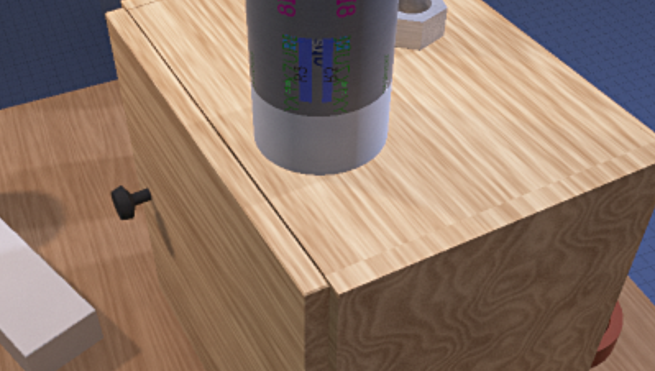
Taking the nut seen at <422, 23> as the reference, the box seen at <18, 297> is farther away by 18.5 centimeters.
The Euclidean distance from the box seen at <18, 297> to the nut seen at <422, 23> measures 42.2 centimeters.
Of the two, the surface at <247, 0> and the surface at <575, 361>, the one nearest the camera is the surface at <247, 0>.
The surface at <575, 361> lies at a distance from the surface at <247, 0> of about 33.9 centimeters.
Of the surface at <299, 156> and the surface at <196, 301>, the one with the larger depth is the surface at <196, 301>.
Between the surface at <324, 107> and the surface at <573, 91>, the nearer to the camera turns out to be the surface at <324, 107>.
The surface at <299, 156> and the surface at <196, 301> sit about 23.2 centimeters from each other.
